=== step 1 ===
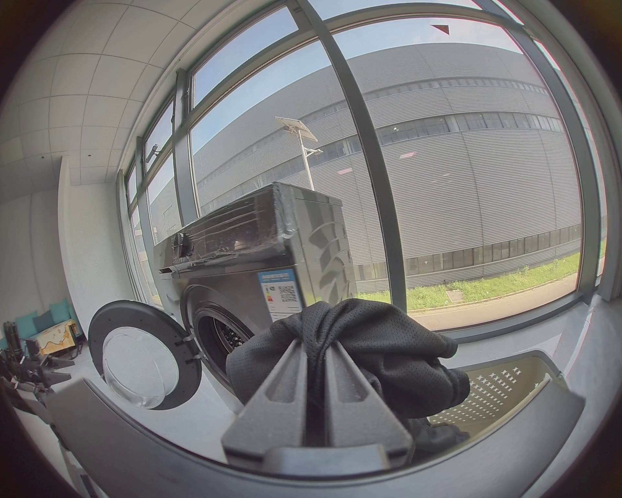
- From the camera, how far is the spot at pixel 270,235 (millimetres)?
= 229
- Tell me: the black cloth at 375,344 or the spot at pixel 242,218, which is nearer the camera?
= black cloth at 375,344
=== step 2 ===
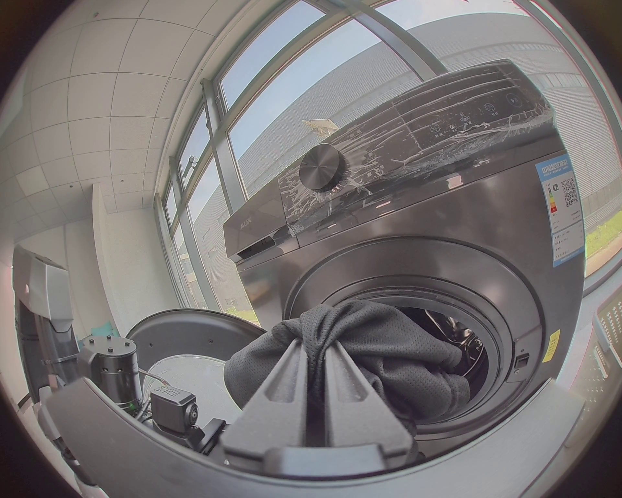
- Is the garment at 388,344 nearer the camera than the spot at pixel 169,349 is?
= Yes.
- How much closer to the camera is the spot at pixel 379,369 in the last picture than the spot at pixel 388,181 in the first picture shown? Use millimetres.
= 538
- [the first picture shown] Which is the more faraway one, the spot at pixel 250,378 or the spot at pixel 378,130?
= spot at pixel 378,130
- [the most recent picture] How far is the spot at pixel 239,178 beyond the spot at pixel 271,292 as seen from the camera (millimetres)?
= 992
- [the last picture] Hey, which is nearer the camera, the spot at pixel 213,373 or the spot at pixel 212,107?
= spot at pixel 213,373
